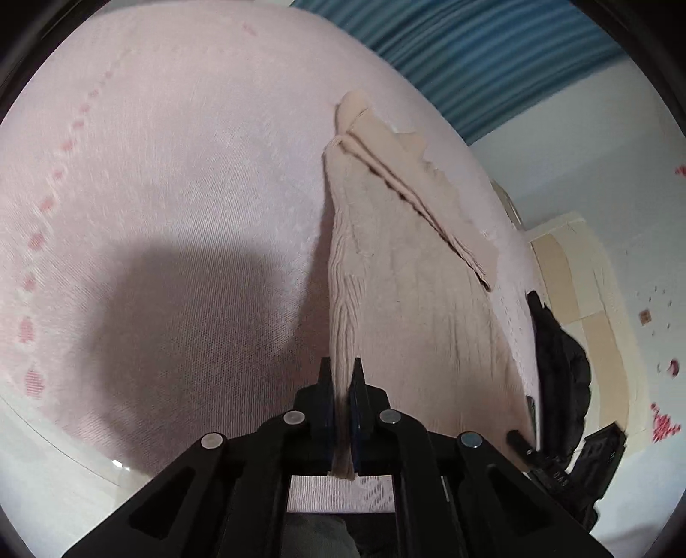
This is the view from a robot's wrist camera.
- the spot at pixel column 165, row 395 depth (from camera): 100 mm.
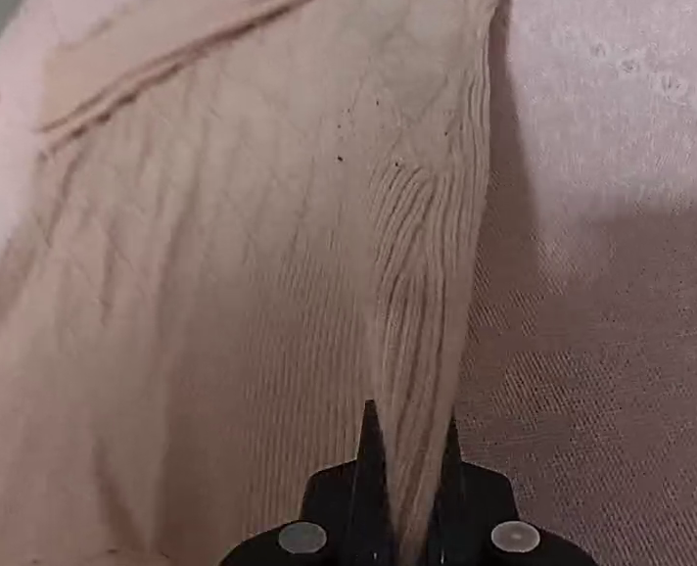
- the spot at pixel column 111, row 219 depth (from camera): 298 mm.
